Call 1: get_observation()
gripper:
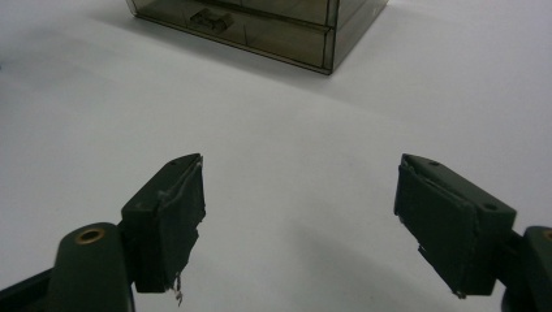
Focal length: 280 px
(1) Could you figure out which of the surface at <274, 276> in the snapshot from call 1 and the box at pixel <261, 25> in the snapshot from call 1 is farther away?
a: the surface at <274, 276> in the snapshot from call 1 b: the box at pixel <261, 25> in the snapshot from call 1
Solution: b
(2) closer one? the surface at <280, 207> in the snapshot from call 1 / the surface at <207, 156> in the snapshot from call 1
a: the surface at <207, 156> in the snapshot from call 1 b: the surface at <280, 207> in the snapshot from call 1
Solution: b
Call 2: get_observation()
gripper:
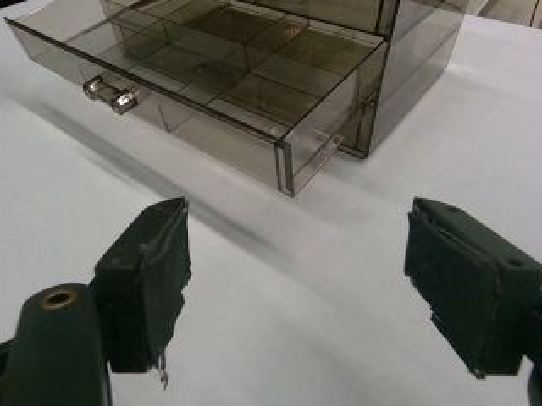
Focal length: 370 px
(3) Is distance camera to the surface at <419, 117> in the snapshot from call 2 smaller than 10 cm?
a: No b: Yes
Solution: a
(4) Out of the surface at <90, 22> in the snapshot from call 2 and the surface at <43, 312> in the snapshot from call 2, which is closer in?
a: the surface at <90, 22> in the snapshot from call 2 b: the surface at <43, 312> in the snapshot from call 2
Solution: b
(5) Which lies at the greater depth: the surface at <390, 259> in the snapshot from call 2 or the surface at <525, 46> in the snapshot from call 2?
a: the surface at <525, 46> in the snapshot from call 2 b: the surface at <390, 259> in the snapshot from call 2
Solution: a
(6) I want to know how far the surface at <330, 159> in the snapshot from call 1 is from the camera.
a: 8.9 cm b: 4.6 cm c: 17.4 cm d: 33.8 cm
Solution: c
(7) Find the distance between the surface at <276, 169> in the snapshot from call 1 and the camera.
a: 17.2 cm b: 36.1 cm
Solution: a
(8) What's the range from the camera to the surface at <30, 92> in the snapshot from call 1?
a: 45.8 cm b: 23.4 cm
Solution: b
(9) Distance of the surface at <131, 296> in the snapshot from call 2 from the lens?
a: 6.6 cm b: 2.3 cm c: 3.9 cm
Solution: a
